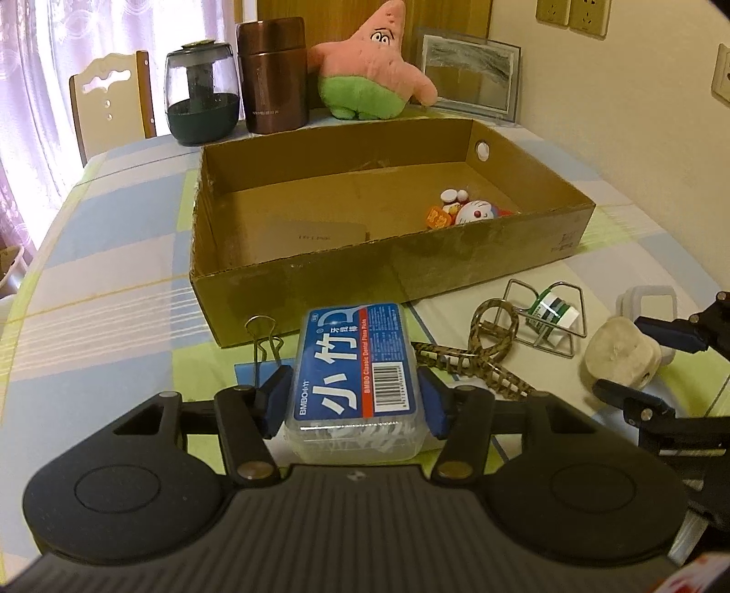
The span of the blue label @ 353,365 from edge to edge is 0.046 m.
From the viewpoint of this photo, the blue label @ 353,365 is 0.141 m away.
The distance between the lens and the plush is 0.474 m.
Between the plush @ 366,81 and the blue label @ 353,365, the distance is 0.495 m.
